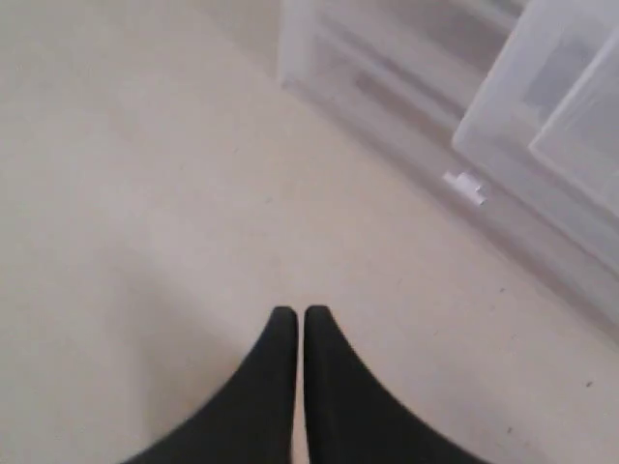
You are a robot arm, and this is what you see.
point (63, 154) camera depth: 33.7cm.
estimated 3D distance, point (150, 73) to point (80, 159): 9.9cm.
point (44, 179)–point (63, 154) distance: 2.3cm.
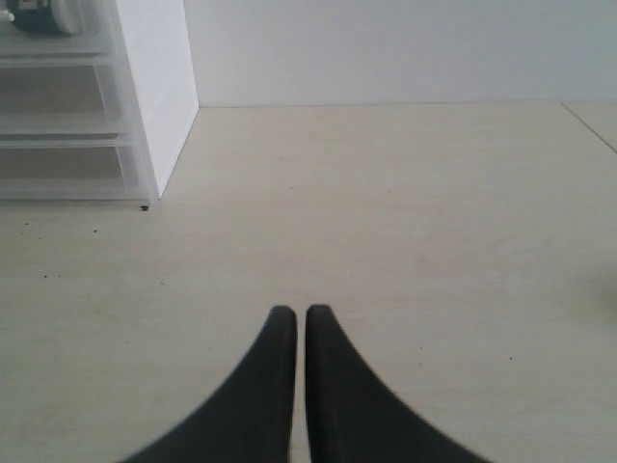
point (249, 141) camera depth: 59.6cm.
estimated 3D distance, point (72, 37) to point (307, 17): 30.7cm.
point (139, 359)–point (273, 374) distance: 27.9cm.
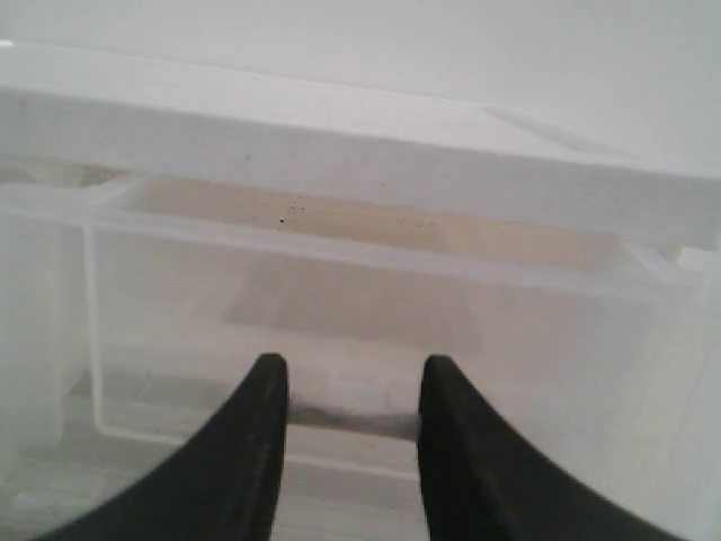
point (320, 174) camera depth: 14.5cm.
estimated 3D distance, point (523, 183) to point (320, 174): 5.3cm.
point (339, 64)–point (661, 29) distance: 20.7cm.
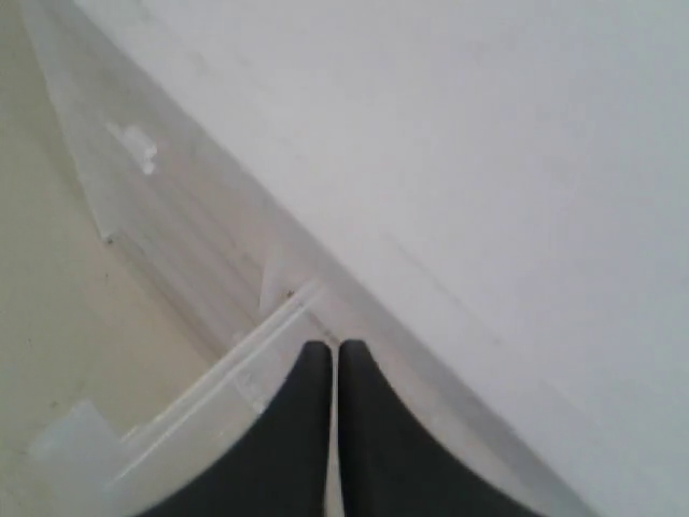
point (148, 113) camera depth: 21.7cm.
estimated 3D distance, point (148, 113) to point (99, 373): 22.7cm.
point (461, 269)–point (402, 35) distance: 11.4cm.
